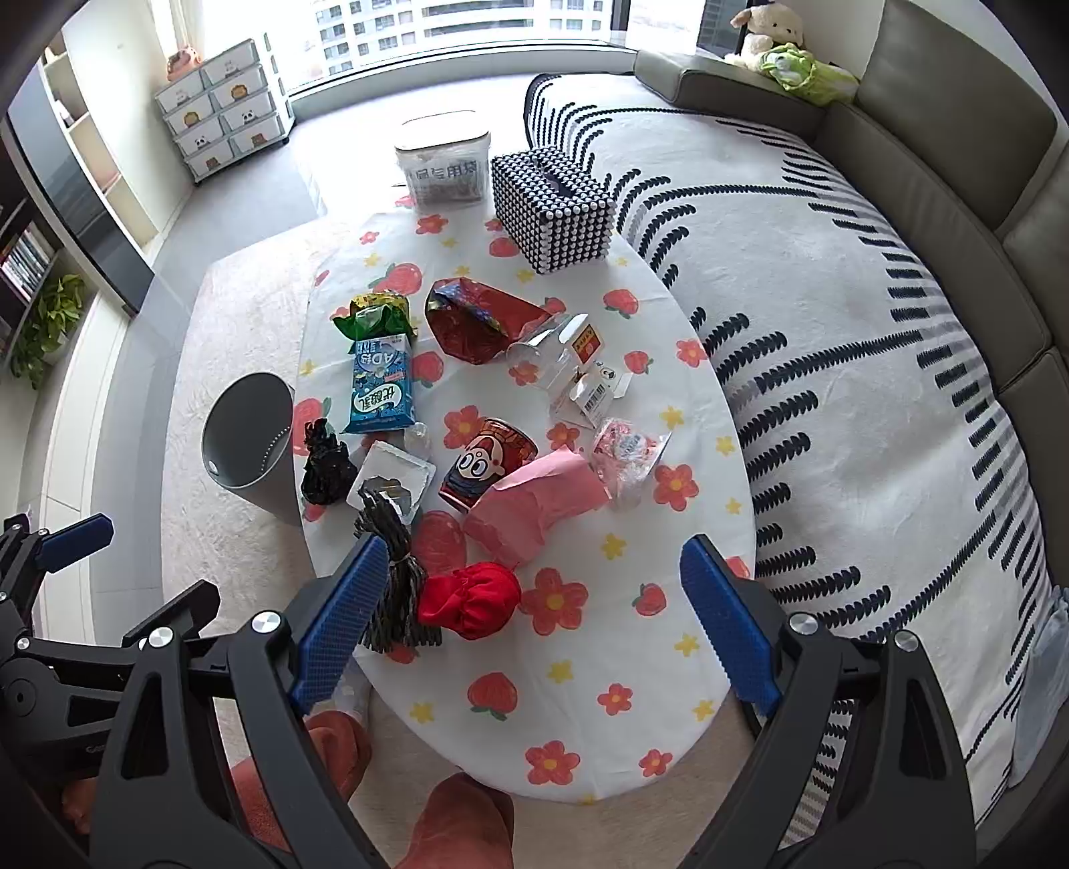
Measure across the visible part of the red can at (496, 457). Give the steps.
True size: about 9.3 cm
Opposite edges: (460, 511), (516, 428)
Apparent size = sqrt((516 - 460)^2 + (511 - 428)^2) = 100 px
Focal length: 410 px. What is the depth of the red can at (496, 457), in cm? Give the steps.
Depth = focal length * true size / apparent size = 410 * 9.3 / 100 = 38.1 cm
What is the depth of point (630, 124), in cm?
72.5
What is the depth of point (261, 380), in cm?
63.8
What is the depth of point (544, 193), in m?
0.476
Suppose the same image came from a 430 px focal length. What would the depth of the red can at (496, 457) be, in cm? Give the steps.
Depth = focal length * true size / apparent size = 430 * 9.3 / 100 = 40.0 cm
